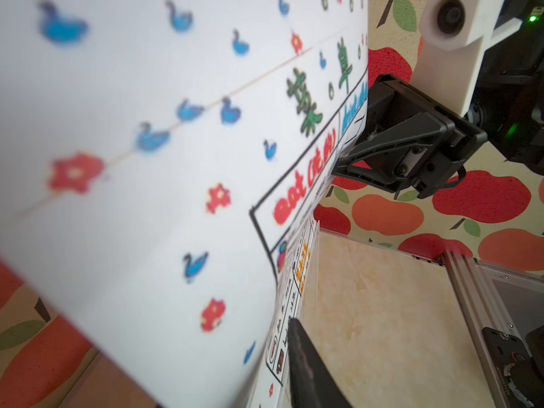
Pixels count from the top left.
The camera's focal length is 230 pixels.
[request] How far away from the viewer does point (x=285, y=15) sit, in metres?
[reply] Around 0.064 metres
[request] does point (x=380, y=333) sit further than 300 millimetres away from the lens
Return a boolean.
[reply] True
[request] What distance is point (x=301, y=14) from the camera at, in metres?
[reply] Around 0.071 metres
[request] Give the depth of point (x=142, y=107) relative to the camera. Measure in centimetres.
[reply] Around 4.0 centimetres
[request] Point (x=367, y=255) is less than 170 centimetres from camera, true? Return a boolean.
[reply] True
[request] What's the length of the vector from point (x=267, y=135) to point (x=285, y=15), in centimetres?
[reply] Around 3.3 centimetres
